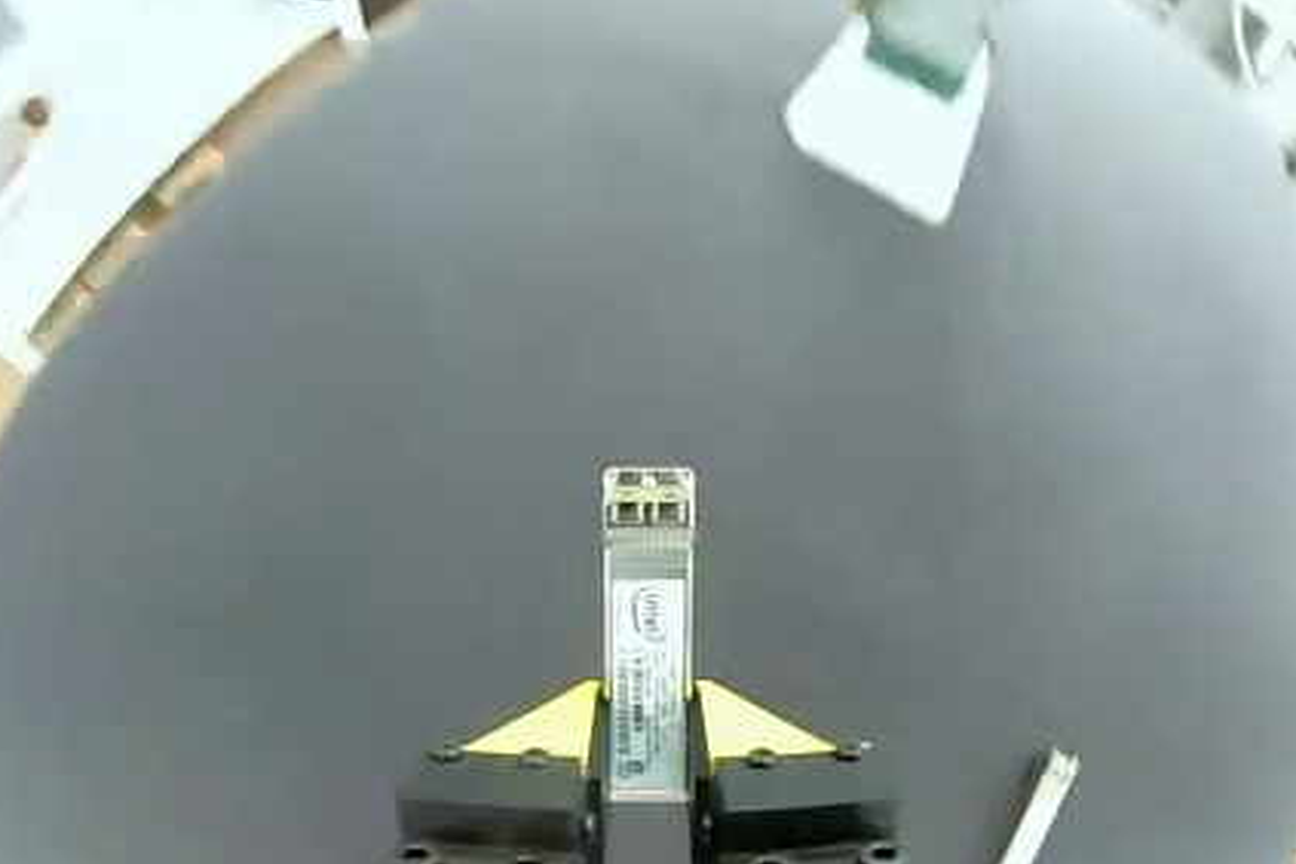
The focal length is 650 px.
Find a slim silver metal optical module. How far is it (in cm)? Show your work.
Location: (648, 500)
Edge pixels: (605, 634), (690, 634)
Size in the image = 690 - 605 = 85 px
Actual size ≈ 1.5 cm
Distance from the camera = focal length × actual size / size in the image = 650 × 1.5 / 85 = 11.5 cm
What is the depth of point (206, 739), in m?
0.156
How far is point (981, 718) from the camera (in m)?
0.184
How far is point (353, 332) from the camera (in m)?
0.213
